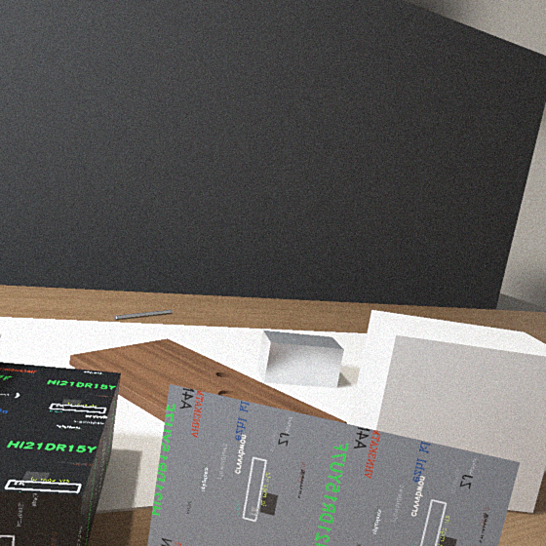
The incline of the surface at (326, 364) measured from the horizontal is 90°.
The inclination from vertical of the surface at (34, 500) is 0°.
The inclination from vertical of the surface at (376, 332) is 0°.
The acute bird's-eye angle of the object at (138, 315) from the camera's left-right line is 50°.
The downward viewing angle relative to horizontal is 10°.
